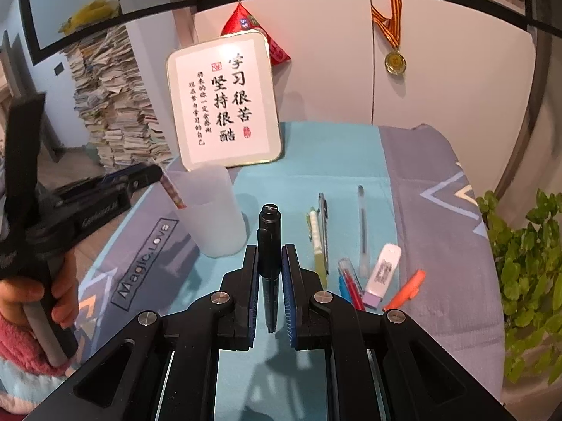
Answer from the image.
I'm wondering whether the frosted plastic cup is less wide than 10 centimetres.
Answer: Yes.
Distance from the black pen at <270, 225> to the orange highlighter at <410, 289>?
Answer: I'd say 20.6 centimetres.
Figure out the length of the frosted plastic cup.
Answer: It's 11.2 centimetres long.
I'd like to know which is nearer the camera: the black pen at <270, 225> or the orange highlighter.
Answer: The black pen.
